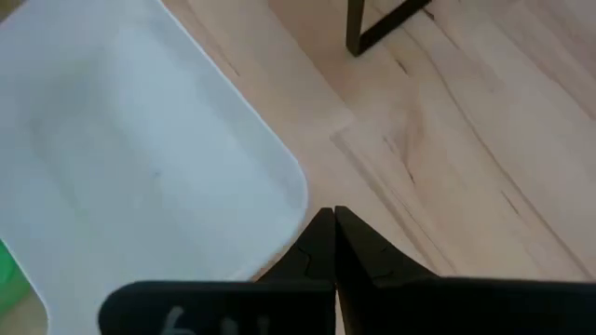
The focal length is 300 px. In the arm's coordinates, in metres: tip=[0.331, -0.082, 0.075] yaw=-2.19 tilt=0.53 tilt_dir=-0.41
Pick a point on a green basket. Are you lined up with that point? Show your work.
Green basket: pixel (13, 280)
Spot straight below the gripper: (334, 220)
Error right in the image ≈ -0.213 m
Error up in the image ≈ -0.042 m
Image right, in the arm's axes = (cos(yaw), sin(yaw)) = (cos(-2.19), sin(-2.19)) = (-0.580, -0.814)
Image up, in the arm's axes = (-sin(yaw), cos(yaw)) = (0.814, -0.580)
Move = error right × image right + error up × image up = -0.213 × (-0.580, -0.814) + (-0.042) × (0.814, -0.580) = (0.089, 0.198) m
Target = tip + move = (0.331, -0.082) + (0.089, 0.198) = (0.420, 0.116) m
Length of the move = √(0.089² + 0.198²) = 0.217 m
Lined up (within 0.02 m)? 0.217 ≥ 0.02, so no
